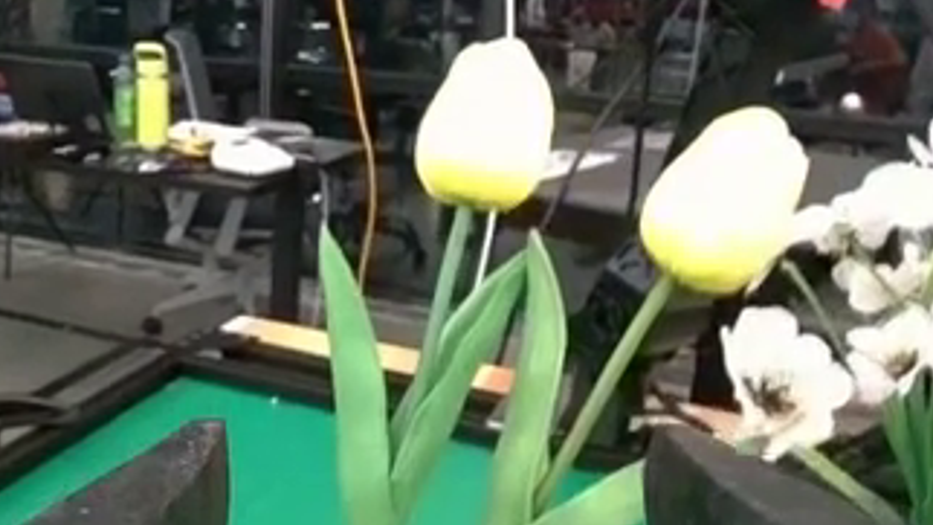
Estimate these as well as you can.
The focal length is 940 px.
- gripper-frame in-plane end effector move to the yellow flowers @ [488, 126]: right 2.5 centimeters; up 1.8 centimeters
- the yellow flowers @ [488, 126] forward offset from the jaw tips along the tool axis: 15.0 centimeters
